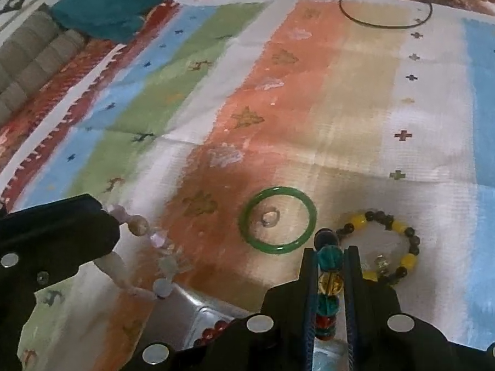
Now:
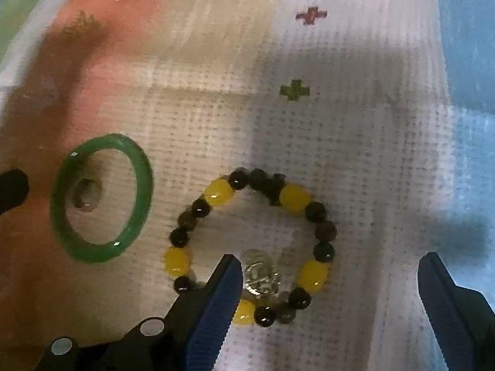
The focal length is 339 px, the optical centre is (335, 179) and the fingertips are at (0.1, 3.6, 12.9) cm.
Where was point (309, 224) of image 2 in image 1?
[406, 238]
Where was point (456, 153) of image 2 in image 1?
[478, 206]
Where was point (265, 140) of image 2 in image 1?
[382, 198]
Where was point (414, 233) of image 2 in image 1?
[457, 245]
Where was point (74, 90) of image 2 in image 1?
[254, 157]
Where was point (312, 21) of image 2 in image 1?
[403, 139]
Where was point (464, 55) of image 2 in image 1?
[485, 157]
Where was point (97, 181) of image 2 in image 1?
[276, 211]
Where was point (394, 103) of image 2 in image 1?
[447, 182]
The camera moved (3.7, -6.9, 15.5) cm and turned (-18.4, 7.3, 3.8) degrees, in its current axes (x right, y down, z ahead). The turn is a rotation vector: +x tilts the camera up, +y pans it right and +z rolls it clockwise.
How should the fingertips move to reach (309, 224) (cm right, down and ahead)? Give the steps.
Same point in image 1: (406, 238)
Lens distortion: small
Corrected for the turn = (406, 238) rotated by (18.4, -7.3, -3.8) degrees = (361, 125)
Disparity in y = 125 - 224 = -99 px
Pixels from centre = 125 - 179 = -54 px
Depth = (focal length × move down - pixels from centre × move ahead) / disparity = (339 × (-6.9) - (-54) × 15.5) / (-99) = (-2339.1 - (-837)) / (-99) = -1502.1 / (-99) = 15.2 cm
Right of the camera = (x - centre x) × depth / focal length = (309 - 335) × 15.2 / 339 = -1.2 cm
Down from the camera = (y - centre y) × depth / focal length = (224 - 179) × 15.2 / 339 = 2.0 cm
Offset = (right, down, depth) - fingertips = (-1.2, 2.0, 15.2) - (0.1, 3.6, 12.9) = (-1.3, -1.6, 2.3) cm
Between the fingers? no
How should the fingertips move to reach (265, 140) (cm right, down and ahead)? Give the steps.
Same point in image 1: (382, 198)
Lens distortion: small
Corrected for the turn = (382, 198) rotated by (18.4, -7.3, -3.8) degrees = (337, 85)
Disparity in x = 337 - 265 = 72 px
Pixels from centre = 337 - 335 = 2 px
Depth = (focal length × move right - pixels from centre × move ahead) / disparity = (339 × 3.7 - 2 × 15.5) / 72 = (1254.3 - 31) / 72 = 1223.3 / 72 = 17.0 cm
Right of the camera = (x - centre x) × depth / focal length = (265 - 335) × 17.0 / 339 = -3.5 cm
Down from the camera = (y - centre y) × depth / focal length = (140 - 179) × 17.0 / 339 = -2.0 cm
Offset = (right, down, depth) - fingertips = (-3.5, -2.0, 17.0) - (0.1, 3.6, 12.9) = (-3.6, -5.6, 4.1) cm
Between the fingers? no
